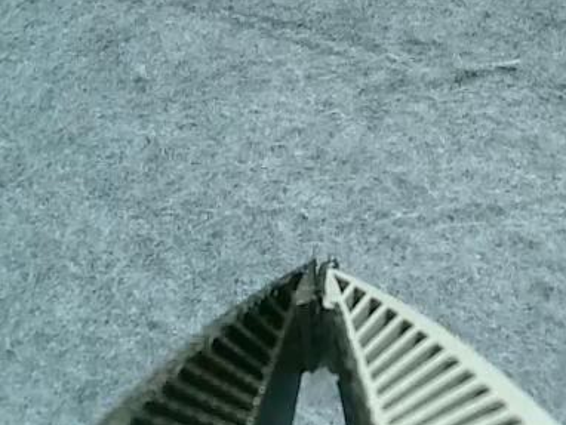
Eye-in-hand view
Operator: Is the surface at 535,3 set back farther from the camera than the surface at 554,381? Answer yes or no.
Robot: yes
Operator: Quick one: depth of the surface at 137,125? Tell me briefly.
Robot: Relative to the camera, the surface at 137,125 sits at a depth of 9.2 inches.
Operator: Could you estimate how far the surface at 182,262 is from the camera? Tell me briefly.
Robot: Along the camera's viewing axis, the surface at 182,262 is 8.3 inches out.
